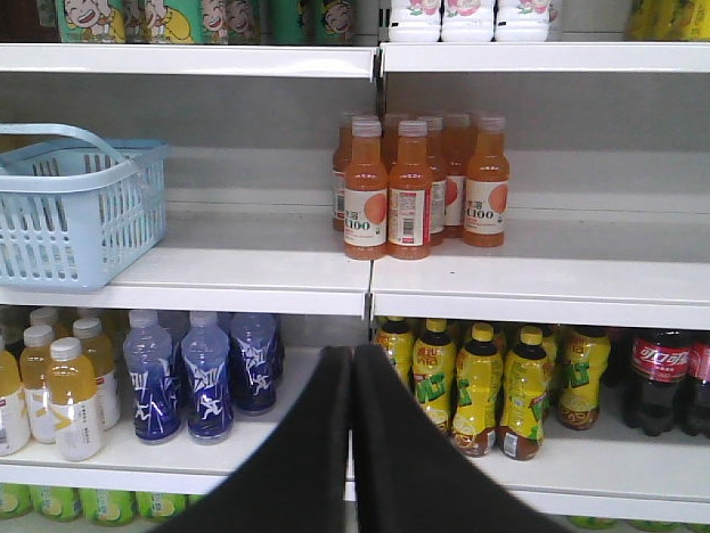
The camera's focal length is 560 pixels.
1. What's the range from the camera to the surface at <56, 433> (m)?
That's 0.842 m.
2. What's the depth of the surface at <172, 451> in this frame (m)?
0.883 m, roughly.
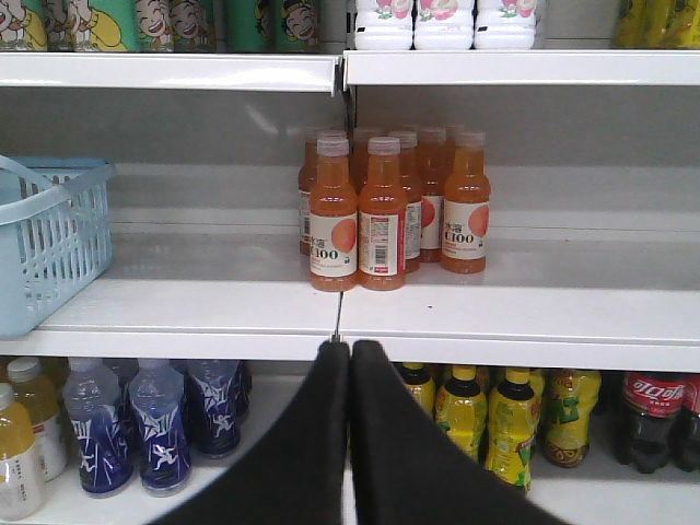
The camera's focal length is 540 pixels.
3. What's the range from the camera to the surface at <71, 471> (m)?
That's 0.808 m.
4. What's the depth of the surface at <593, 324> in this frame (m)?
0.628 m, roughly.
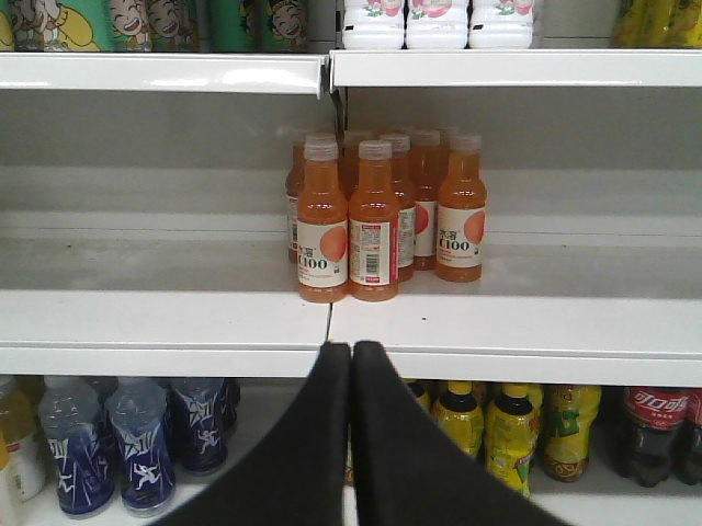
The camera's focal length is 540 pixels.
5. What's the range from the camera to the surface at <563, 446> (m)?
That's 0.766 m.
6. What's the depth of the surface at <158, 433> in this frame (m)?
0.712 m, roughly.
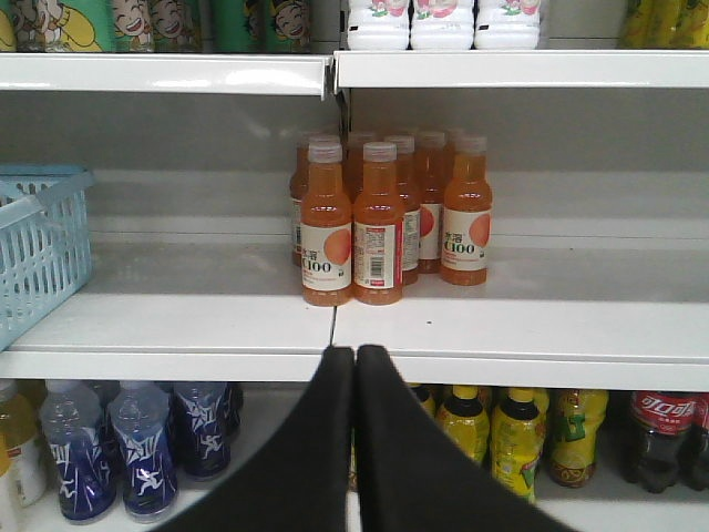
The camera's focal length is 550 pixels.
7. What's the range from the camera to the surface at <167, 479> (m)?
That's 0.739 m.
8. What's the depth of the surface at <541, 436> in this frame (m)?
0.687 m, roughly.
